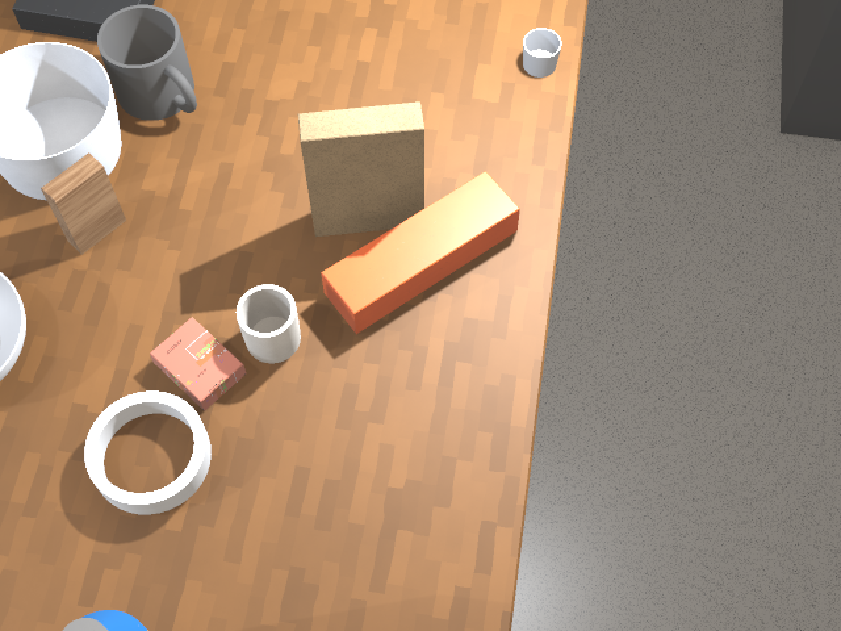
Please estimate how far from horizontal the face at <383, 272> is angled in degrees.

0°.

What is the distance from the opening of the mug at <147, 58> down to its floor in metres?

0.066 meters.

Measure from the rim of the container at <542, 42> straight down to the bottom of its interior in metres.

0.026 meters.

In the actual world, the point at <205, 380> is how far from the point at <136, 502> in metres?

0.113 meters.

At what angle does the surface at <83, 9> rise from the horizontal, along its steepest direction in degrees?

0°.

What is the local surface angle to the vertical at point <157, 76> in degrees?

0°.

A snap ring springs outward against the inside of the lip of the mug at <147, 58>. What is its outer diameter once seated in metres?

0.066 meters.

